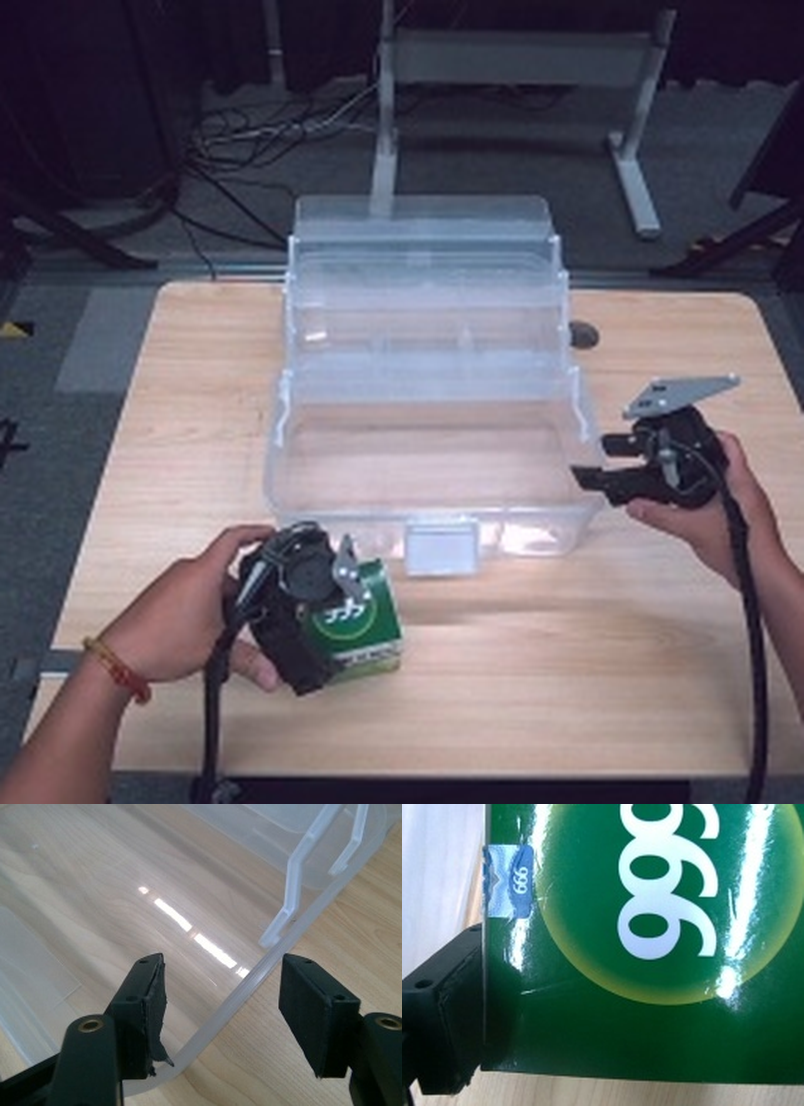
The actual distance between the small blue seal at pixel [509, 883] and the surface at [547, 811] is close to 17 mm.
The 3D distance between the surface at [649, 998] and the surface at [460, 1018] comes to 39 mm.
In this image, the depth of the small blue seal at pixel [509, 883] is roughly 76 mm.
